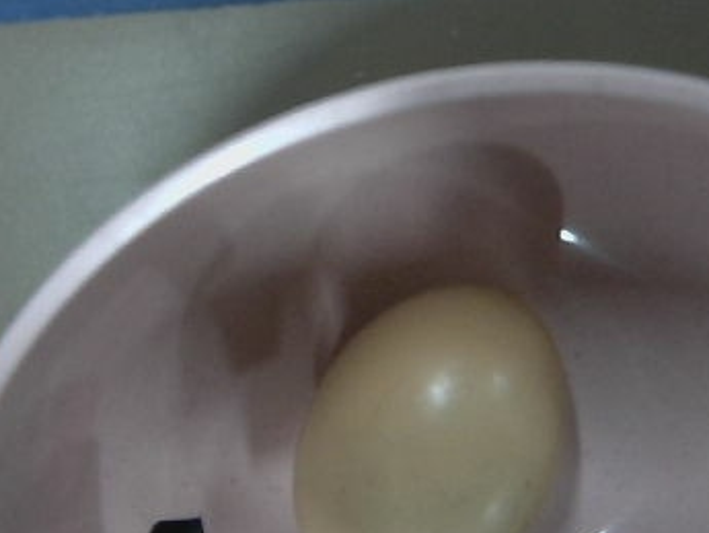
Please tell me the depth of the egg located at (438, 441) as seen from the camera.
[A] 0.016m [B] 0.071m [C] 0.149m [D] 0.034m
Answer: C
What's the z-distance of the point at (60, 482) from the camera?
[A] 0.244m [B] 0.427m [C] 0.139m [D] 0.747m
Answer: C
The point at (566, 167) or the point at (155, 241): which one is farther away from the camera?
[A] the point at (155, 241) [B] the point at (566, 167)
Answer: B
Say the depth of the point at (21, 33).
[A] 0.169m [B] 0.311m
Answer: A
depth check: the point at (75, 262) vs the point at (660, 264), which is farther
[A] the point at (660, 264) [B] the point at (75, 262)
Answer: A
